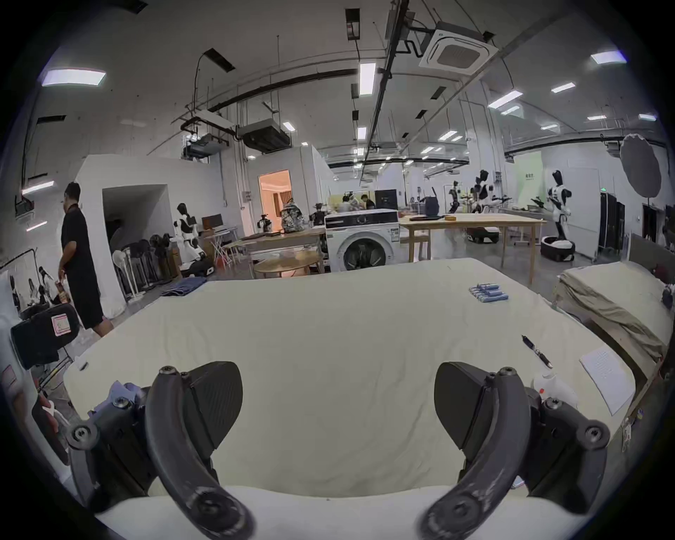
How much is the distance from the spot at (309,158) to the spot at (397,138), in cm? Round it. It's about 487 cm.
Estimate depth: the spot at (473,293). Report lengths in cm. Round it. I'd say 67 cm.
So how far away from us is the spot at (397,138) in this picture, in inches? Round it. Maybe 310 in.
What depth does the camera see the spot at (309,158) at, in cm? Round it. The spot at (309,158) sits about 598 cm away.
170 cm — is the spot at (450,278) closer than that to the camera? yes
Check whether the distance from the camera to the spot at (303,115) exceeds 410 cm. yes
